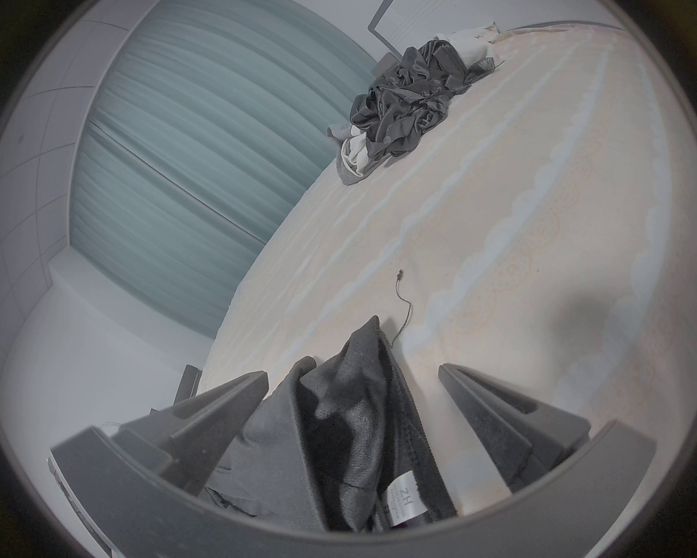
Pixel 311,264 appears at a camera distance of 30 cm.
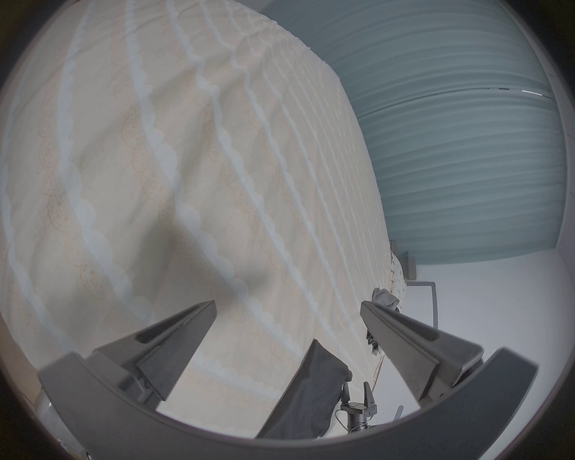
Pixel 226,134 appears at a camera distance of 15 cm.
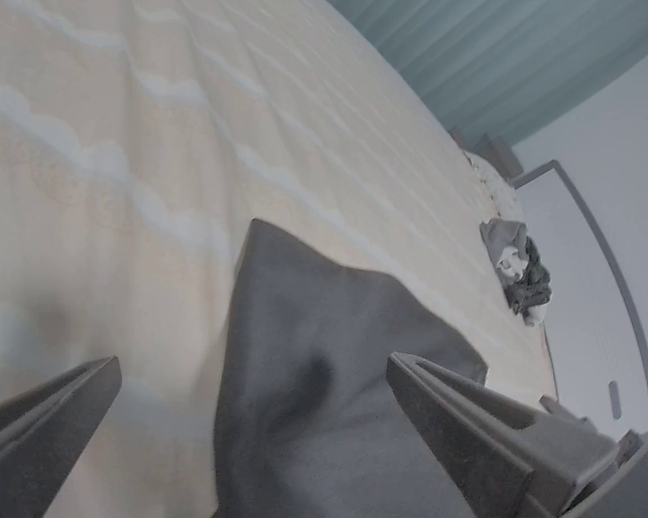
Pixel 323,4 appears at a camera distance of 76 cm.
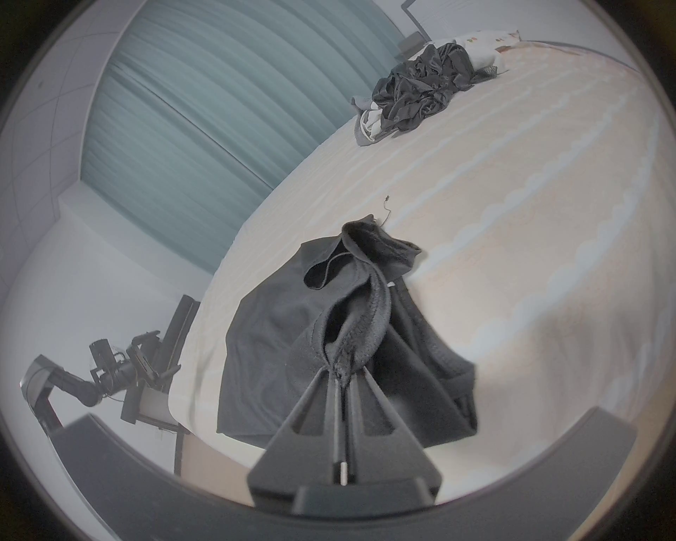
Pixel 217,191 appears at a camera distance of 152 cm.
